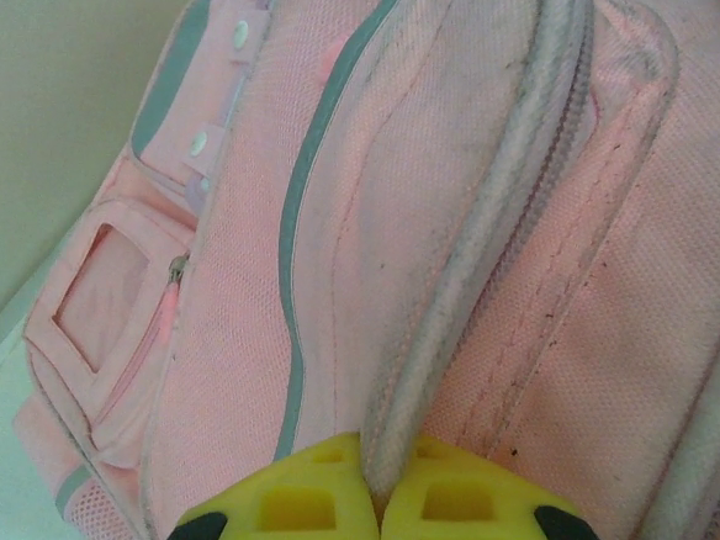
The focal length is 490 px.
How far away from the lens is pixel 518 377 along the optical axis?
0.090 metres

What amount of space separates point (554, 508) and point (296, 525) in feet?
0.118

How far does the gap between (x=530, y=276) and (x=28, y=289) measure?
42.9 cm

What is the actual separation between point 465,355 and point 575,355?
0.068 ft

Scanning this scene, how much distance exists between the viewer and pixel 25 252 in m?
0.397

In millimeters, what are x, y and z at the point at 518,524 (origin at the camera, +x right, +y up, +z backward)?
(20, -32, -59)

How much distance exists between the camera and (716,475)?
75 millimetres

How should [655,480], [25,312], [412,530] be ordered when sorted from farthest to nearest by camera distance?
[25,312]
[655,480]
[412,530]

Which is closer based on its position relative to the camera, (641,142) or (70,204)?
(641,142)

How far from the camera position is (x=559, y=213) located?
8.8 cm

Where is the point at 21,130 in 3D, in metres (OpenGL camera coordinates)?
(-0.234, 0.097, -0.340)

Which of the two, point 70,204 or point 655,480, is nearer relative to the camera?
point 655,480

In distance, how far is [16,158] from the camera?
349 mm

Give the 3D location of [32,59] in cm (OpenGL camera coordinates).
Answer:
(-21.2, 13.6, -31.9)

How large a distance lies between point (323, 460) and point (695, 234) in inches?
3.01

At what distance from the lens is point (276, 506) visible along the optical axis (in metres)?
0.068

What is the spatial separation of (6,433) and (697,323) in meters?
0.443

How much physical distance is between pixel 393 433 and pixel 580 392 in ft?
0.125

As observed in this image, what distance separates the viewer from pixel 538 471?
0.088 metres

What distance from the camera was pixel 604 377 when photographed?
86mm

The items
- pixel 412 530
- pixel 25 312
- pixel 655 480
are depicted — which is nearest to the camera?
pixel 412 530

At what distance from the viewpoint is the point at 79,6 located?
319 millimetres
